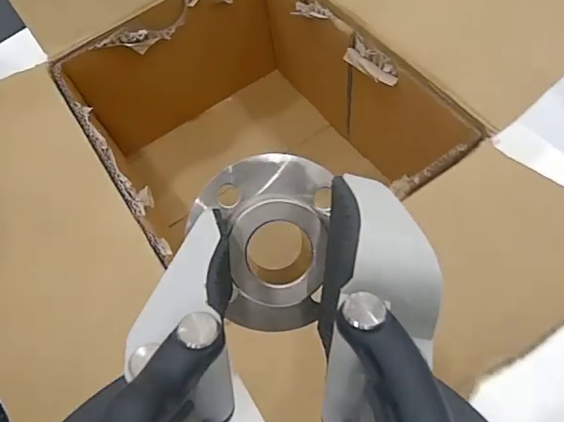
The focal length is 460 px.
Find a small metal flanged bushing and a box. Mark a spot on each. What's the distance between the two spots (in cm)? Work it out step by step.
Small metal flanged bushing: at (256, 192), depth ≈ 12.6 cm
Box: at (380, 37), depth ≈ 37.1 cm
Offset in the image plane ≈ 14.5 cm
Depth offset = 37.1 − 12.6 = 24.5 cm
Total distance = √(offset in the image plane² + depth offset²) = √(14.5² + 24.5²) = 28.5 cm
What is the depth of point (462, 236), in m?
0.274
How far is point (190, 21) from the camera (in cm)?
46.5
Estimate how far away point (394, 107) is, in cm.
39.9
